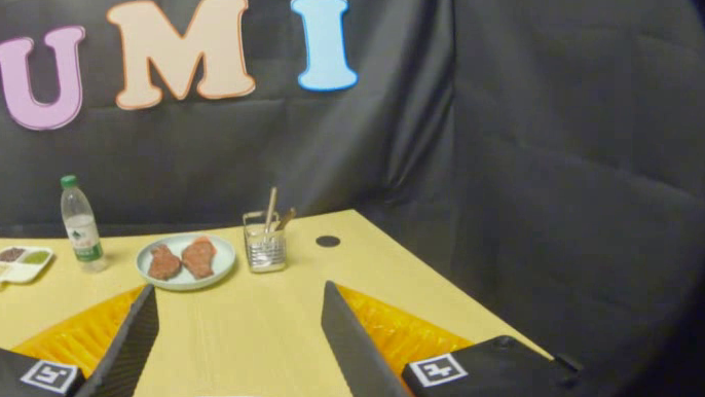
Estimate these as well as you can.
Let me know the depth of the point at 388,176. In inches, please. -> 42.5 inches
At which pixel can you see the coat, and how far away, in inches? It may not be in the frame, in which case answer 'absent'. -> absent
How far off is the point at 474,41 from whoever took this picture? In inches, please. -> 35.8 inches
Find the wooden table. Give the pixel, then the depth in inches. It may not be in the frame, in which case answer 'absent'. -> 236,343, 18.3 inches
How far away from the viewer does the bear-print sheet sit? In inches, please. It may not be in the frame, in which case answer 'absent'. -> absent
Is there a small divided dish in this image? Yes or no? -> yes
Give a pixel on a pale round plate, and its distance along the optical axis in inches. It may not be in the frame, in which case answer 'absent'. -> 229,258, 26.1 inches
